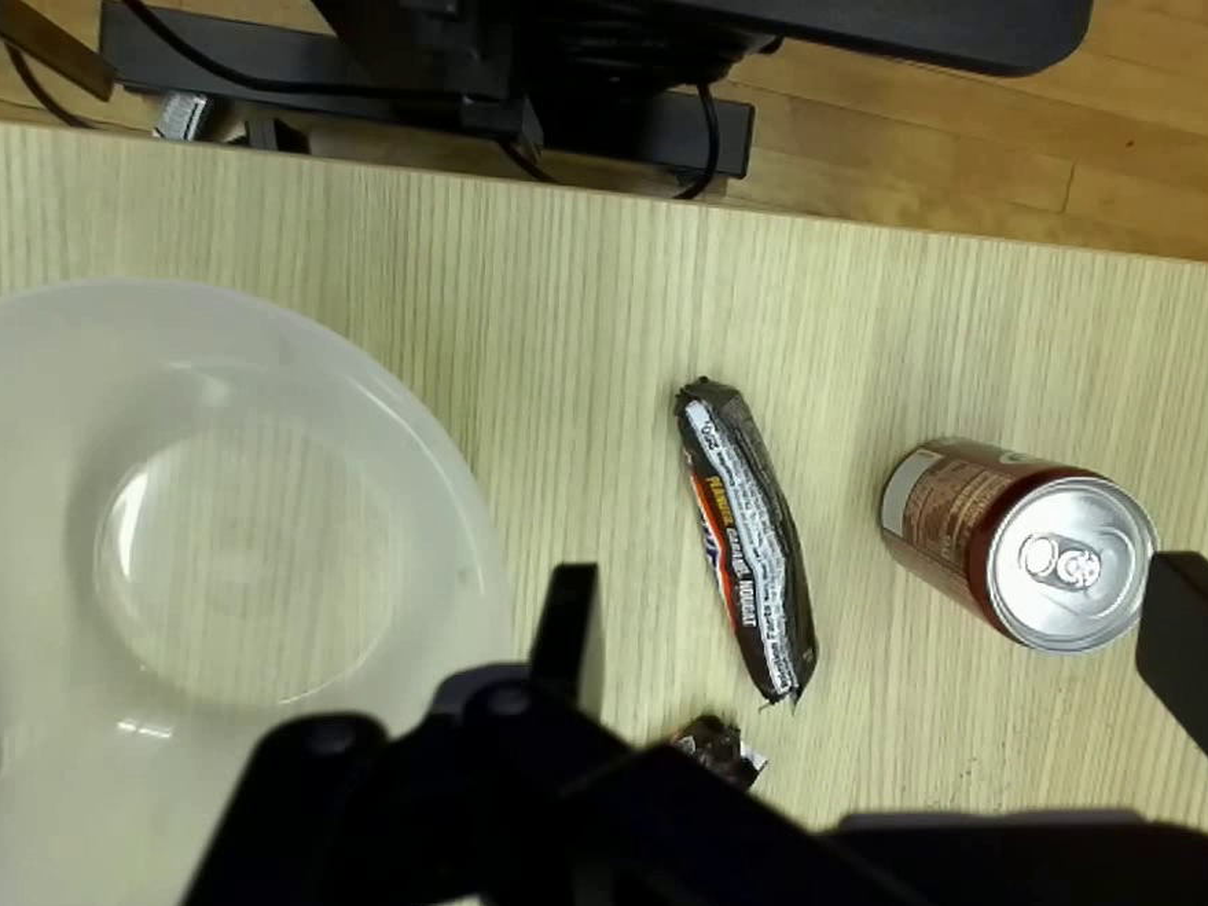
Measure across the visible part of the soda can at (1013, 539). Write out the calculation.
Real span ≈ 5.2 cm
Endpoints: (992, 624), (1035, 458)
Span in pixels = sqrt((1035 - 992)^2 + (624 - 458)^2) = 171 px
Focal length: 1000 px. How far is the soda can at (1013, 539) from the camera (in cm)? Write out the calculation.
Distance = focal length * real span / span in pixels = 1000 * 5.2 / 171 = 30.4 cm
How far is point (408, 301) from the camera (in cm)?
36.3
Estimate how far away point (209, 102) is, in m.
0.97
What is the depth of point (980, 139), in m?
1.10
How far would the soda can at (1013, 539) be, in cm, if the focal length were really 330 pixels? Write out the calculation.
Distance = focal length * real span / span in pixels = 330 * 5.2 / 171 = 10.0 cm
